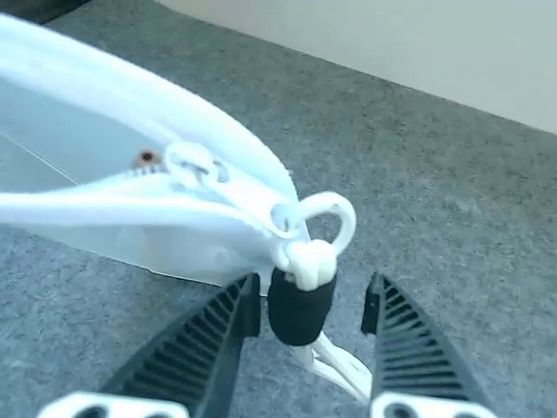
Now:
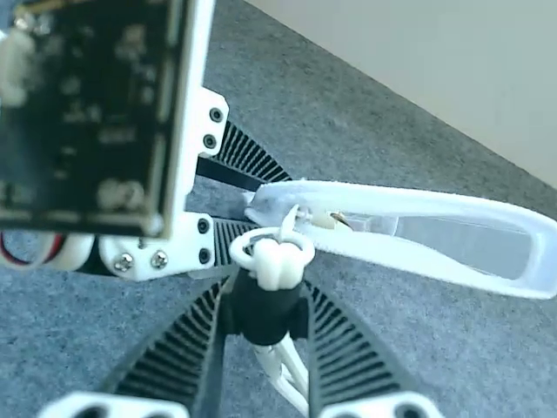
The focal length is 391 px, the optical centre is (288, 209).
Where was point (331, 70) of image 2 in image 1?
[433, 120]
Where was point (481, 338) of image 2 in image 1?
out of view
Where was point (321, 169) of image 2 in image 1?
[456, 295]
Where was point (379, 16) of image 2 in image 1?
[494, 36]
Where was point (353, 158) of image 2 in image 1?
[501, 262]
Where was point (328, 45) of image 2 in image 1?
[422, 84]
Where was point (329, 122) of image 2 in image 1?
[449, 206]
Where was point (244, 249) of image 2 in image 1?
moved
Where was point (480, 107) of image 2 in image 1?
out of view
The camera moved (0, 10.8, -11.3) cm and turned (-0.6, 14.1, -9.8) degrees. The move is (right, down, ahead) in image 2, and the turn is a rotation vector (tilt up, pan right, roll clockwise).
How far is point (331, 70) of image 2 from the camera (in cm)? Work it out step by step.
In image 1: (433, 120)
Lens distortion: small
Without the rotation = (433, 120) rotated by (0.6, -14.1, 9.8) degrees = (344, 138)
Disparity in y = 138 - 70 = 68 px
Pixels from centre = 138 - 209 = -71 px
Depth = (focal length * move down - pixels from centre * move ahead) / disparity = (391 * 10.8 - (-71) * (-11.3)) / 68 = (4222.8 - 802.3) / 68 = 3420.5 / 68 = 50.3 cm
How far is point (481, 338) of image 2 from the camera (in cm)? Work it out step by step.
In image 1: out of view, so can't triangulate
Depth ~ 32.9 cm
